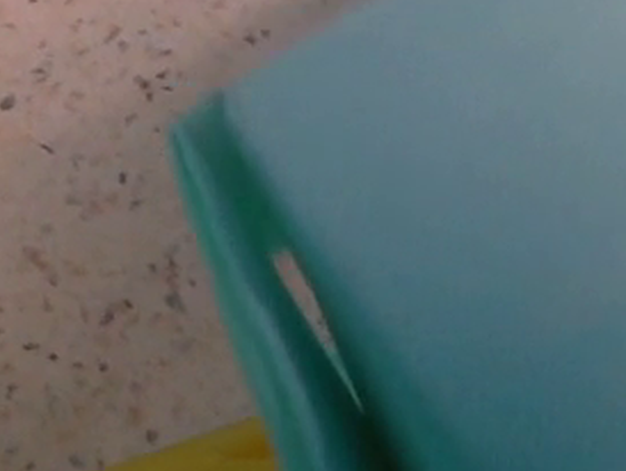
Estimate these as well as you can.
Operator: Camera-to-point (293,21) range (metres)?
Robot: 0.179
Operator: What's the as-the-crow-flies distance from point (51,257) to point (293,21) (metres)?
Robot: 0.063
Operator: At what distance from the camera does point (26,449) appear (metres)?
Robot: 0.160
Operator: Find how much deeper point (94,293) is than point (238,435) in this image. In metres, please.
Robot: 0.081
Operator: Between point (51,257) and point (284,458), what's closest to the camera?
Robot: point (284,458)
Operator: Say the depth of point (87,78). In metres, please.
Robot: 0.184
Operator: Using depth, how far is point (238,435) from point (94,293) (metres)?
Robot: 0.087
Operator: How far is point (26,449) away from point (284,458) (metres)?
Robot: 0.092
